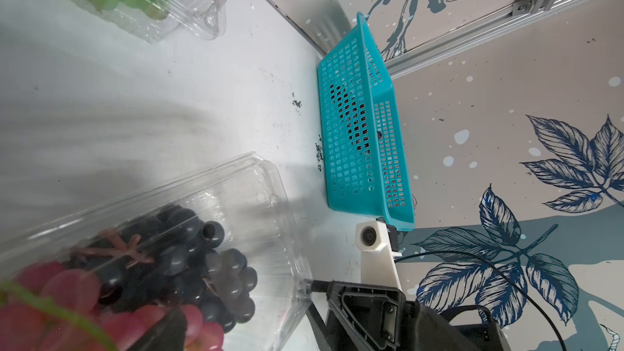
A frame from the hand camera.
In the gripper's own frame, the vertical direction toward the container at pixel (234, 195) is down.
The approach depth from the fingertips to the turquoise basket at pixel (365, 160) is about 28 cm.
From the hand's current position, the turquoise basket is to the right.
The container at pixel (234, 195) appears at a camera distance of 24 cm.
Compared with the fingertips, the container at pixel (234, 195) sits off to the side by 7 cm to the left.
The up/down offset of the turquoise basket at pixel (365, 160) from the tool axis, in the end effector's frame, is 5 cm down.
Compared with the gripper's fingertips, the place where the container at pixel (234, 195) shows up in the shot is higher.
